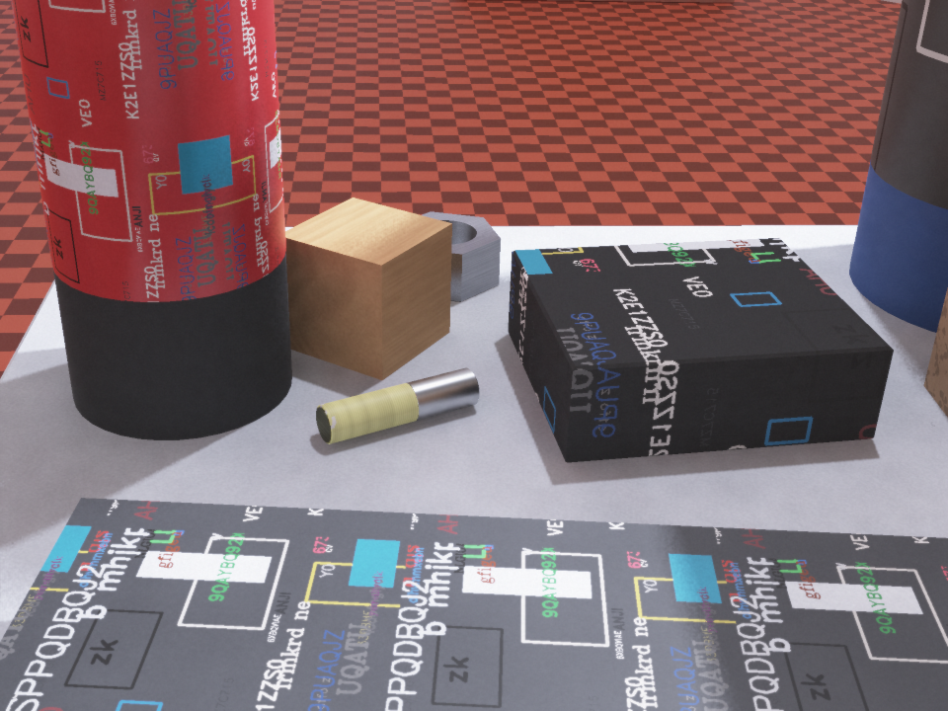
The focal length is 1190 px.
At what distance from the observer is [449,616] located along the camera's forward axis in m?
0.217

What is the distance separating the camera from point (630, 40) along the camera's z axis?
3158 millimetres

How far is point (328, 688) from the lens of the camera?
200 mm

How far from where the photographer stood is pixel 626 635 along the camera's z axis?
0.701 ft

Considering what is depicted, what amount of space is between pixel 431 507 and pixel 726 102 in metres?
2.545

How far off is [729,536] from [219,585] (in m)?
0.101

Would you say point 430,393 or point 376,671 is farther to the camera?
point 430,393

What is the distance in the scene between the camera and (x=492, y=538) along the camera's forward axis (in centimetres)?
23.7

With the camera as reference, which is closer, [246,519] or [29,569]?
[246,519]

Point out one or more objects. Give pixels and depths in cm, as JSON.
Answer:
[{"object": "box", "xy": [691, 349], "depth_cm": 30.0}, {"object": "battery", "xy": [396, 405], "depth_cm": 31.1}]

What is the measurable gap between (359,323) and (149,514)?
107mm

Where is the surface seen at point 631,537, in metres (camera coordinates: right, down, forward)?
(0.032, 0.037, 0.239)

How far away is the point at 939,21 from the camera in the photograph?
0.345m

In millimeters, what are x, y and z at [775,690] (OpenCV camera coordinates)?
(52, 57, 203)

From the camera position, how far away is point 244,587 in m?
0.222

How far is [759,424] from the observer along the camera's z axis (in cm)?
30.8

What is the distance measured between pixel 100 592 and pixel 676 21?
3.371m
